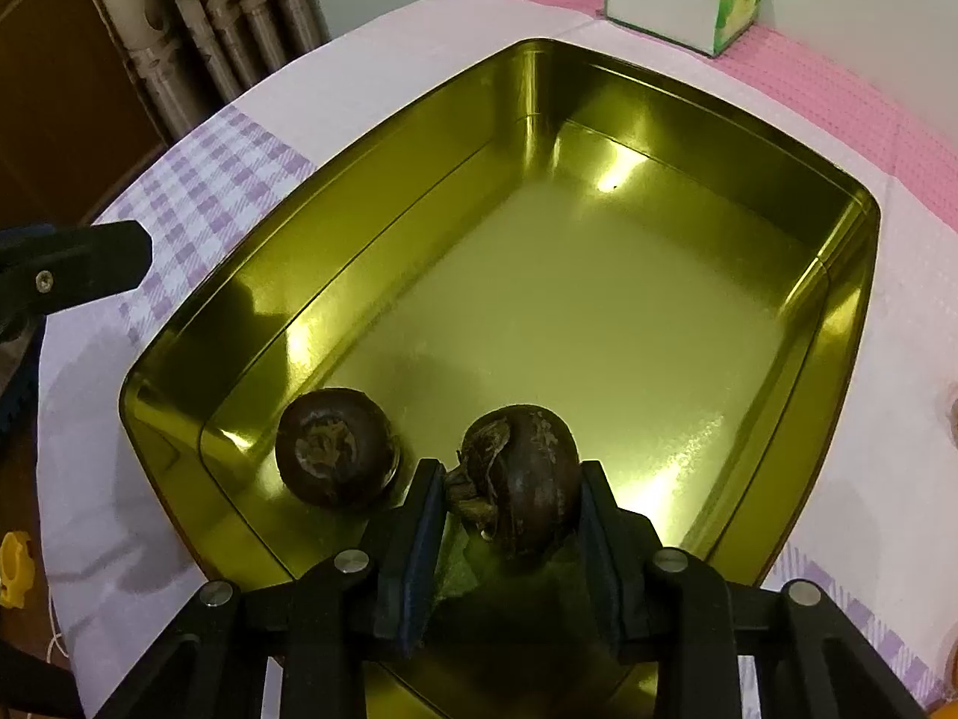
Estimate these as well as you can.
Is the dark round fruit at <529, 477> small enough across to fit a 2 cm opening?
no
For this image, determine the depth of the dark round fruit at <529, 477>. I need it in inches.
about 3.9 in
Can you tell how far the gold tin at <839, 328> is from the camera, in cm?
about 12.1 cm
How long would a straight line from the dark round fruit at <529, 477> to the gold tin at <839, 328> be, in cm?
about 11.1 cm
